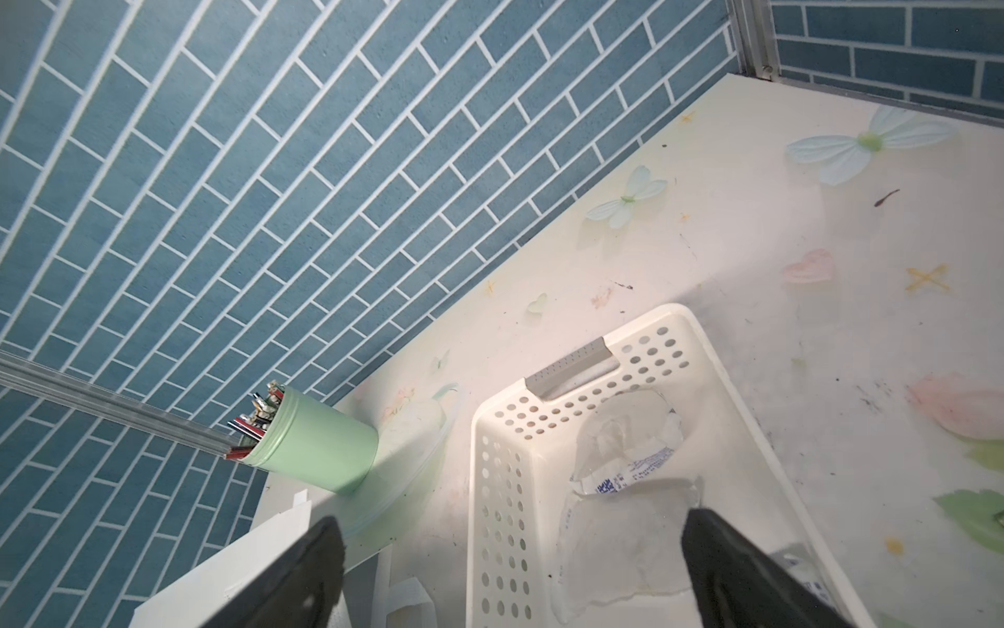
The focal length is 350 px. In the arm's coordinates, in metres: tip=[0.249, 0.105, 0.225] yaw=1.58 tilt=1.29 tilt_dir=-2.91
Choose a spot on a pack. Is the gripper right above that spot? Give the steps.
Pack: at (624, 470)
Where the gripper would land: (723, 615)
Error right in the picture ≈ -0.034 m
Error up in the picture ≈ 0.086 m
Picture right, in the arm's axes = (cos(yaw), sin(yaw)) = (cos(1.58), sin(1.58)) = (-0.009, 1.000)
Picture up, in the arm's axes = (-sin(yaw), cos(yaw)) = (-1.000, -0.009)
Move = error right · picture right + error up · picture up = -0.034 · (-0.009, 1.000) + 0.086 · (-1.000, -0.009) = (-0.086, -0.035) m
Target = tip + move = (0.249, 0.105) + (-0.086, -0.035) = (0.163, 0.070) m
Length of the move = √((-0.086)² + (-0.035)²) = 0.093 m
Lined up (within 0.02 m)? 0.093 ≥ 0.02, so no
